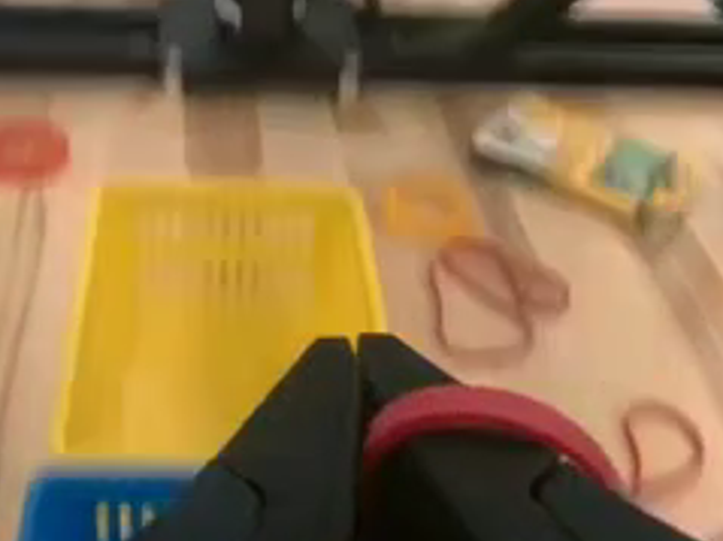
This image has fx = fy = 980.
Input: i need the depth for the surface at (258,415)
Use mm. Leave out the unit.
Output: 84
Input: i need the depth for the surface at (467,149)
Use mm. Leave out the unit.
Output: 568
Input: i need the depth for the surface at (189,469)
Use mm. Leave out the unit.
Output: 297
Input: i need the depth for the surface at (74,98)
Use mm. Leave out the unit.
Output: 569
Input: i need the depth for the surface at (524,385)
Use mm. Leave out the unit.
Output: 426
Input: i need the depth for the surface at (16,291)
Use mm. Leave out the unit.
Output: 434
